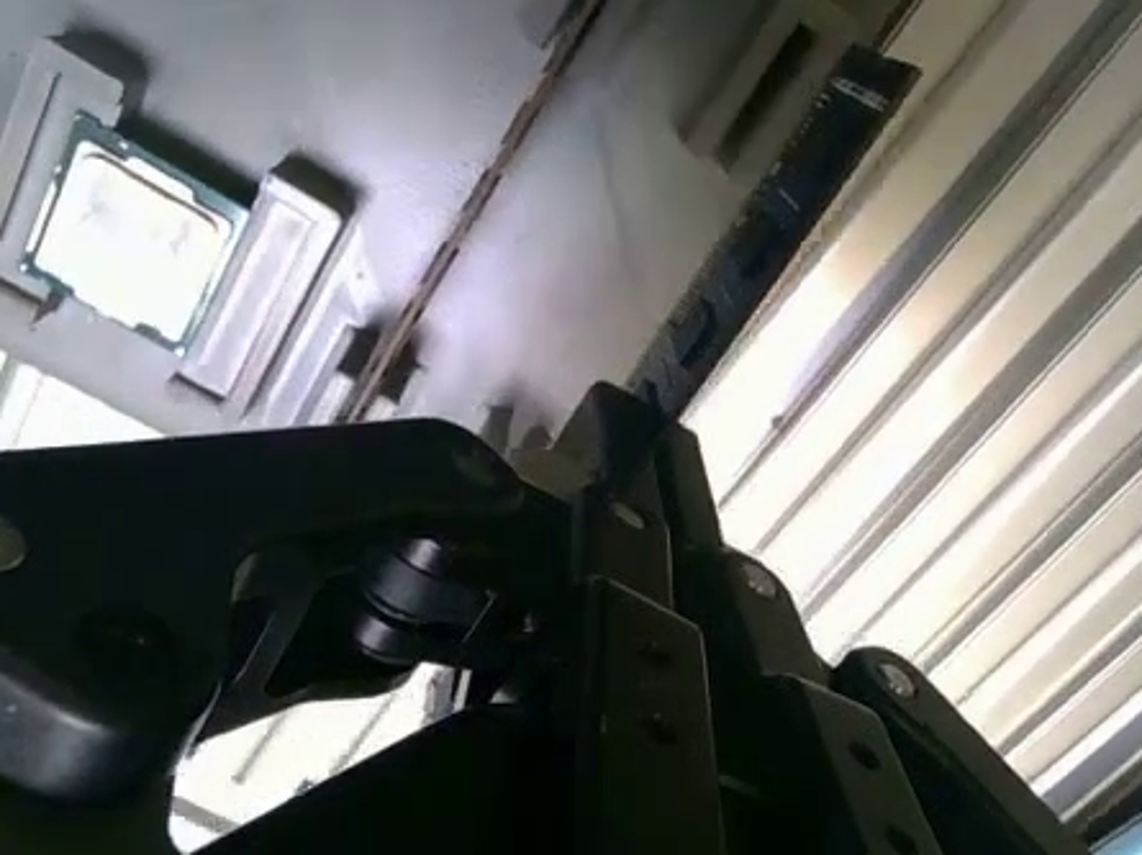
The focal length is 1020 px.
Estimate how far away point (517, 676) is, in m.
0.105
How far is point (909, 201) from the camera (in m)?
0.223
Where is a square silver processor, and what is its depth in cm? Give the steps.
Location: (137, 237)
Edge pixels: (48, 193), (222, 276)
Size in the image = √((222 − 48)² + (276 − 193)²) = 193 px
True size ≈ 3.7 cm
Distance = focal length × true size / size in the image = 1020 × 3.7 / 193 = 19.6 cm
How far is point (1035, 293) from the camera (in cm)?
23.3
